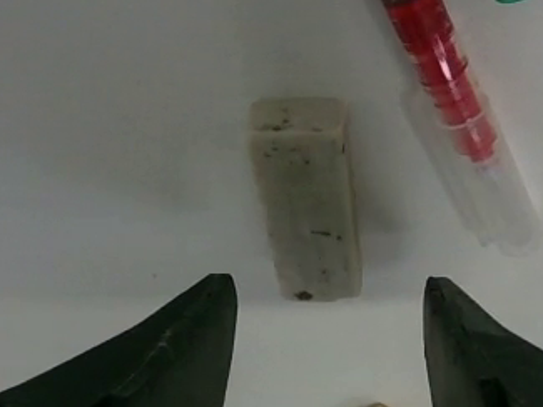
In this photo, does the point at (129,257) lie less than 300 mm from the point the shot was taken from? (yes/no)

yes

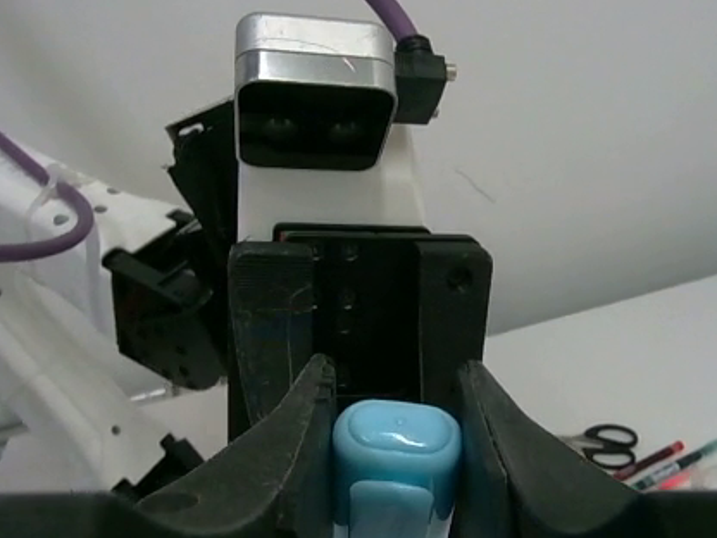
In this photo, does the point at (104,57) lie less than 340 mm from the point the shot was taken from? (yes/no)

no

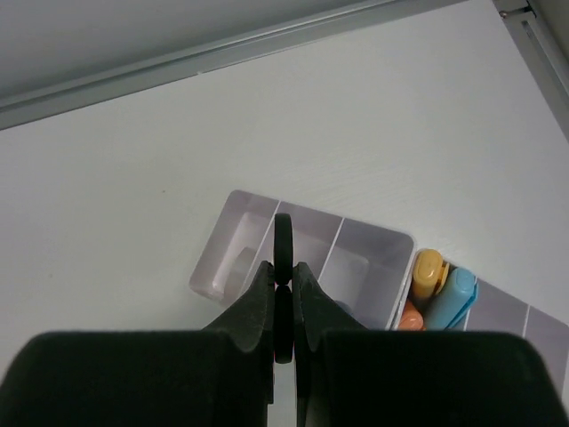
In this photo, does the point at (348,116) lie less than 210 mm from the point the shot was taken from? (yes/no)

no

